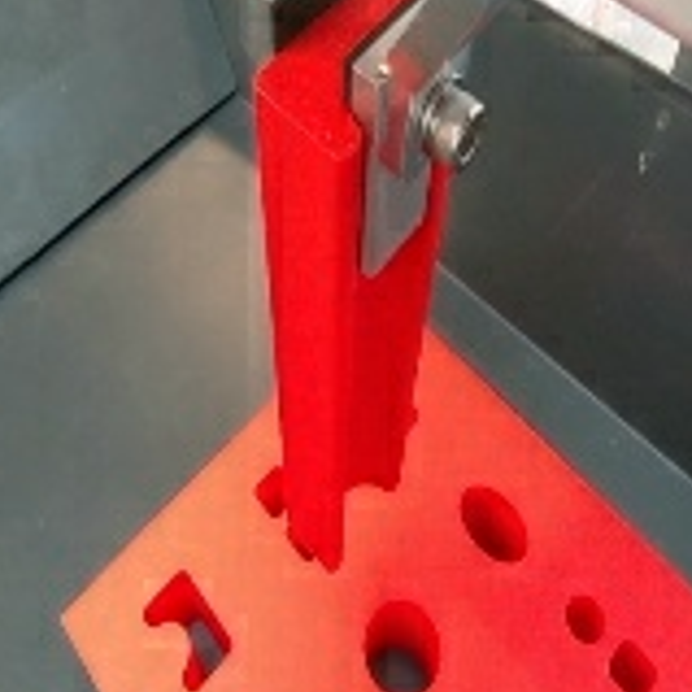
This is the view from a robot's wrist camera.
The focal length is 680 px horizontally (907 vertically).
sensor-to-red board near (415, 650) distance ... 35 centimeters
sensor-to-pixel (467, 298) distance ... 48 centimeters
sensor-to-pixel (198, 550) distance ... 34 centimeters
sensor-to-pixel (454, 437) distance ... 37 centimeters
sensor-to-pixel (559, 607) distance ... 33 centimeters
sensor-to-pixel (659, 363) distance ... 41 centimeters
